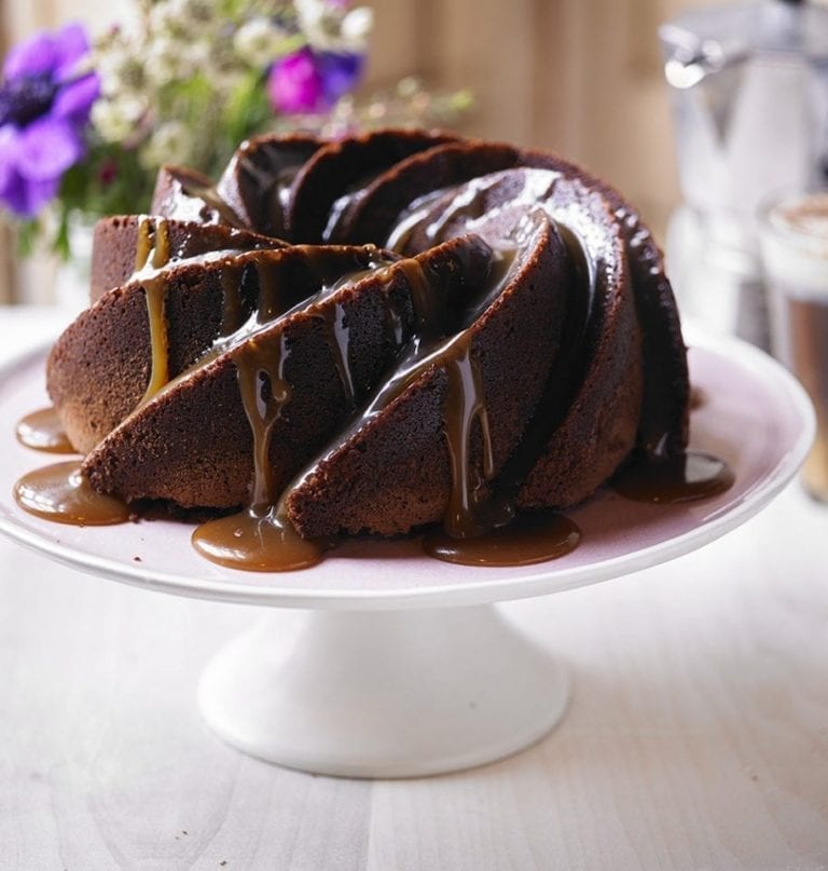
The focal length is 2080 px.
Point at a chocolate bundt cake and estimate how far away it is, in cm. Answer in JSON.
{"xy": [375, 338], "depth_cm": 71.6}
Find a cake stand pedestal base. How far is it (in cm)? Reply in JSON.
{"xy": [383, 690], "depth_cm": 80.3}
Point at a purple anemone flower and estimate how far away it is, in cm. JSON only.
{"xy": [313, 80], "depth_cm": 107.3}
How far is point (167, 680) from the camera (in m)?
0.848
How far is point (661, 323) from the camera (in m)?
0.781
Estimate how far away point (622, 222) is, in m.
0.785
